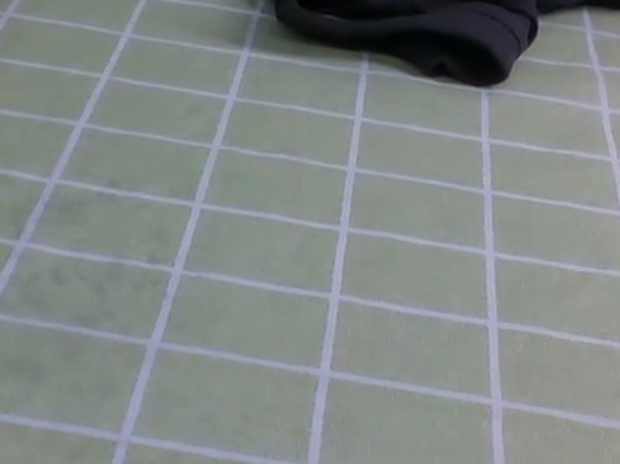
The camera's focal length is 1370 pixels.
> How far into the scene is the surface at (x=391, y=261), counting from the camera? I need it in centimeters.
43.5 cm, roughly.
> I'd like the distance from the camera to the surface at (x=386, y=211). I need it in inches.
The depth is 18.1 in.
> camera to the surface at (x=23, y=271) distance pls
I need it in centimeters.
40.4 cm.
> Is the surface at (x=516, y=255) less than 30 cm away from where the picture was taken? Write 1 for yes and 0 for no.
0
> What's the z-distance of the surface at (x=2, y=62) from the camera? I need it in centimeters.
Looks like 50.9 cm.
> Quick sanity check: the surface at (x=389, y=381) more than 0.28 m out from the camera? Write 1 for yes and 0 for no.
1
